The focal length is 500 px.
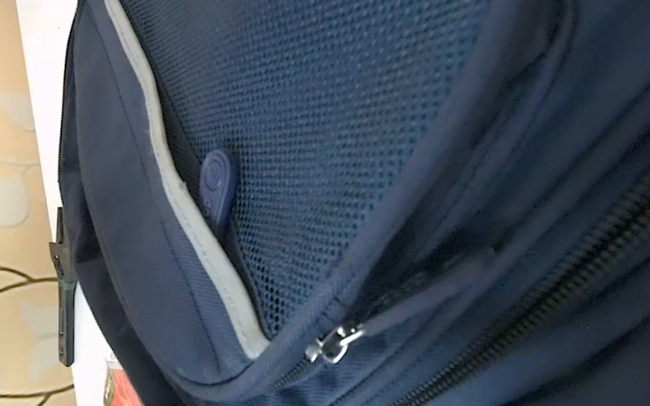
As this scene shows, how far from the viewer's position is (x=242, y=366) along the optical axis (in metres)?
0.137

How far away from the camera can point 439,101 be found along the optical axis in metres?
0.095

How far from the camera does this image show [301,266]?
124mm

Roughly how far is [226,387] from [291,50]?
9.0 centimetres

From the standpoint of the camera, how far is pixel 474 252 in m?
0.106

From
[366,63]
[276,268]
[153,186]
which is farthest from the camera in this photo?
[153,186]

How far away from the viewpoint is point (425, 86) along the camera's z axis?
0.321 ft

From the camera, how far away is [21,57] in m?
0.686

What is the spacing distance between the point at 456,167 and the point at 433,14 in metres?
0.026

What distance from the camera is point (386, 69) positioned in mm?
105

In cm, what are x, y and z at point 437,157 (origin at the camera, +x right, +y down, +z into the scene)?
(2.0, -0.7, 9.6)

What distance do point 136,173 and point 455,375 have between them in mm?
132

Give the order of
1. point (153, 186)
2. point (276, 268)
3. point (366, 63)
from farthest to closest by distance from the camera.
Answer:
point (153, 186)
point (276, 268)
point (366, 63)

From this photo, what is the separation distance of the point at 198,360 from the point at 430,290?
0.268 ft

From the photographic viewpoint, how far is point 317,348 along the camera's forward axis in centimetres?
12.3

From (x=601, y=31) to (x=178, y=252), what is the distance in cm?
12.2

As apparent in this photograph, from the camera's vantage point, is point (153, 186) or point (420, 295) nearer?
point (420, 295)

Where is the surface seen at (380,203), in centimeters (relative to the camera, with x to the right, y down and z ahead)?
(1.1, 0.1, 10.6)

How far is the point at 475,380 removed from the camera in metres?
0.119

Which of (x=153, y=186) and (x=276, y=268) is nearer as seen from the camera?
(x=276, y=268)

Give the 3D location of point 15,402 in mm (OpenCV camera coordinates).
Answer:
(-398, 240, 581)

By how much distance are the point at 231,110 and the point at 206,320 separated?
0.194 feet
